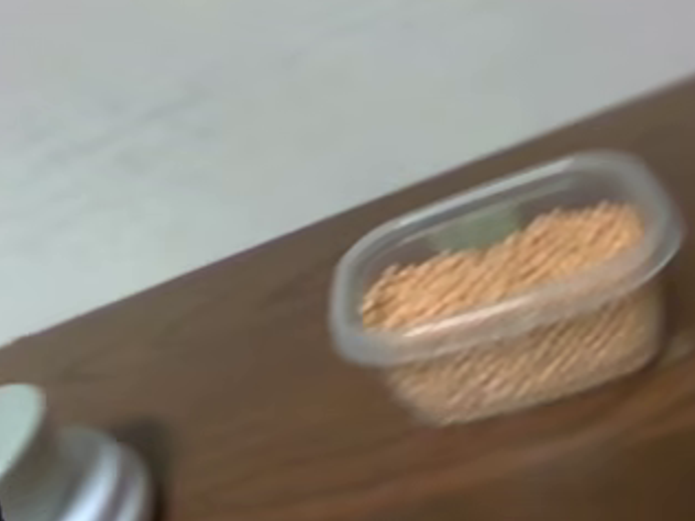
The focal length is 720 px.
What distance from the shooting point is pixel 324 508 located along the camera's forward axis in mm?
339

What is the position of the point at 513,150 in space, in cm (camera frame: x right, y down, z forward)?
(13.8, -9.0, 59.6)

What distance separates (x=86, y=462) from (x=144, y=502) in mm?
40

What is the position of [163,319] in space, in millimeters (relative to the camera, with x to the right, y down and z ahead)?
(-153, 50, 599)

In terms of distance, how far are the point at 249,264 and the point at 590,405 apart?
362 mm

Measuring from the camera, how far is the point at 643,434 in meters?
0.299

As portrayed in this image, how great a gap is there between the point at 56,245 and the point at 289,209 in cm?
21.6

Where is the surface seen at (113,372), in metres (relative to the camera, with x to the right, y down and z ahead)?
(-0.182, 0.088, 0.554)

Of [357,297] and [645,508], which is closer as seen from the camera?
[645,508]

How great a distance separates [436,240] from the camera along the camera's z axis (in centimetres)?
39.1

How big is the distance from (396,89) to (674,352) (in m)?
0.332

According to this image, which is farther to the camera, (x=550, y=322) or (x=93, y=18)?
(x=93, y=18)

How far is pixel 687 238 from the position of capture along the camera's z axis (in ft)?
1.312

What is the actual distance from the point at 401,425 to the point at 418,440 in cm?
1.7

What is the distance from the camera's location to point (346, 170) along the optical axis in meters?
0.617

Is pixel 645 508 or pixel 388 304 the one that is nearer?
pixel 645 508

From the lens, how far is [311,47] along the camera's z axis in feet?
1.873

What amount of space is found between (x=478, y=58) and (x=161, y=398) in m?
0.355

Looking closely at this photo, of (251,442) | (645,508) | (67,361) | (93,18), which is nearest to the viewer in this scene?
(645,508)

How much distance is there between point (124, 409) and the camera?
500 millimetres

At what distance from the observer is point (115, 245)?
2.134 ft

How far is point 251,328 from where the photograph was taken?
0.523 m

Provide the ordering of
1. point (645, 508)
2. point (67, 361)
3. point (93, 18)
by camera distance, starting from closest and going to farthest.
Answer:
point (645, 508) < point (93, 18) < point (67, 361)
